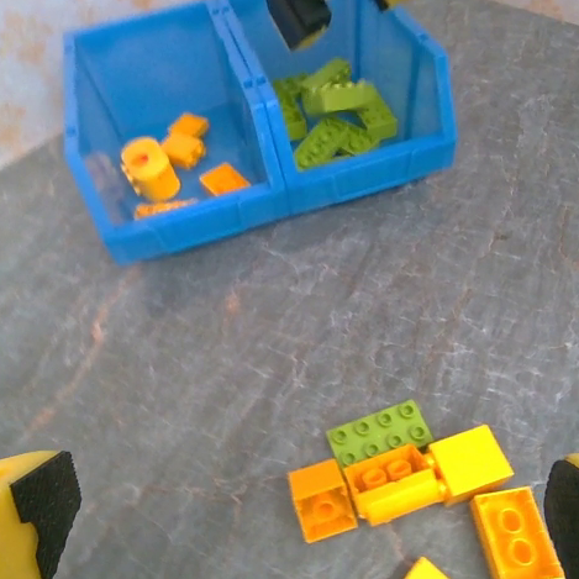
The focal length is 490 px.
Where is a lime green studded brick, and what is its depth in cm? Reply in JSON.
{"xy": [388, 430], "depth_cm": 31.9}
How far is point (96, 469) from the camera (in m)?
0.332
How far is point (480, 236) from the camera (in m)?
0.417
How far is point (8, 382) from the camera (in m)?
0.378
